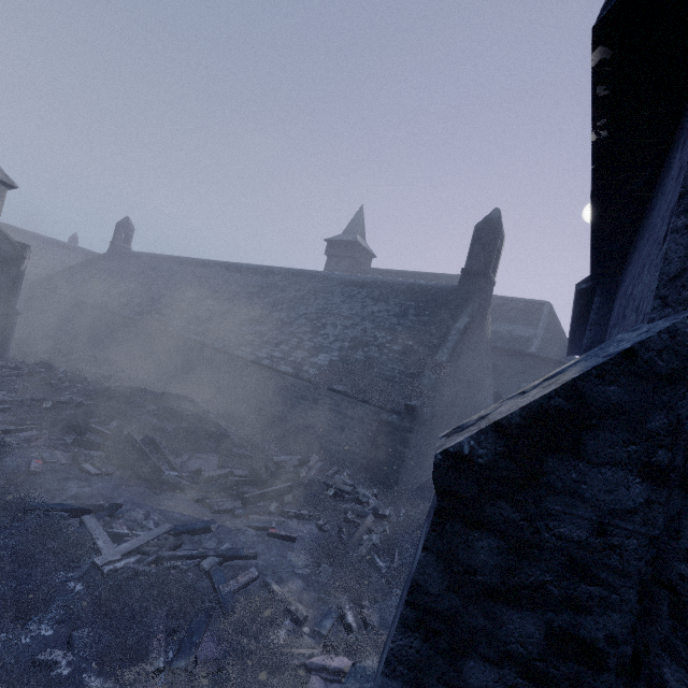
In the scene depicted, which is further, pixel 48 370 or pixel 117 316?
pixel 117 316

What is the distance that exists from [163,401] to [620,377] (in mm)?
15363

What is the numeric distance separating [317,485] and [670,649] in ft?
30.5

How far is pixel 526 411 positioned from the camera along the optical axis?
6.37ft

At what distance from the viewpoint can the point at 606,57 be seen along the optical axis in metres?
2.63

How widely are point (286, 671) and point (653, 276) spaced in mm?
5721

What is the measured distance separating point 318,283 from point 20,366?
14.8m

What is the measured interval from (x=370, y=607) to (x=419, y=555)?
17.3 ft

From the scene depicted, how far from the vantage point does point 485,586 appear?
1935 mm

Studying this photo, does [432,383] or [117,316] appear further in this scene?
[117,316]

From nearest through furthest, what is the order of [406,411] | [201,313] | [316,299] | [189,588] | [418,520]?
[189,588], [418,520], [406,411], [316,299], [201,313]

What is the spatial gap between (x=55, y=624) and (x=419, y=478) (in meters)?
11.3

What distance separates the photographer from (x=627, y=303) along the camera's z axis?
4027 mm

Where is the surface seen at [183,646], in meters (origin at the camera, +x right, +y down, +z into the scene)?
(-2.11, 3.97, 4.51)

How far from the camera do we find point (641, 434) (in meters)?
1.80

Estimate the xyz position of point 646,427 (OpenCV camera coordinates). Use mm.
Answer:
(1582, 436, 1799)

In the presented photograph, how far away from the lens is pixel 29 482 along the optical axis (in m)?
7.46

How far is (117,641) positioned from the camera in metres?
4.29

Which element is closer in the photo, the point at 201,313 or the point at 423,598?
the point at 423,598

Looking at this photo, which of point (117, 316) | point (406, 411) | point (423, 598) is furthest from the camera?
point (117, 316)

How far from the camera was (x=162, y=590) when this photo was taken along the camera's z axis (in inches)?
200

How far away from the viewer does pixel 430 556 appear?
6.63 ft

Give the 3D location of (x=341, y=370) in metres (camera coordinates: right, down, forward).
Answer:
(-0.11, 1.06, 13.91)
